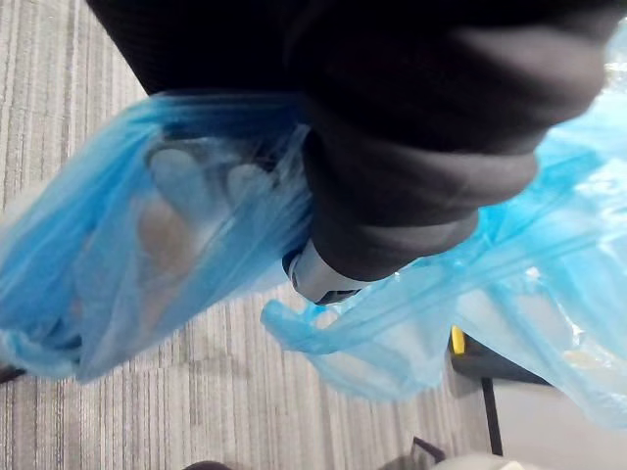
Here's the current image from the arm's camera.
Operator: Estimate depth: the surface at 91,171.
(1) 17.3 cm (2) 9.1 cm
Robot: (2) 9.1 cm
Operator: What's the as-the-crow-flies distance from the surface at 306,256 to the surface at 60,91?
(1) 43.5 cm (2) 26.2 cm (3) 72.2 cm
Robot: (3) 72.2 cm
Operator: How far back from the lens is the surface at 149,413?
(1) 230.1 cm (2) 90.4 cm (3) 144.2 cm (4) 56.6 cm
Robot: (4) 56.6 cm
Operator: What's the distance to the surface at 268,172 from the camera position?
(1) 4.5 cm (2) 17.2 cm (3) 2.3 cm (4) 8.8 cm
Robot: (4) 8.8 cm
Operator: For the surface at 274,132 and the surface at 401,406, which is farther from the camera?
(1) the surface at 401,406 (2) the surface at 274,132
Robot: (1) the surface at 401,406
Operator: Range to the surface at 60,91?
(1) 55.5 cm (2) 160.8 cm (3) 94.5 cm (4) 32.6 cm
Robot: (1) 55.5 cm
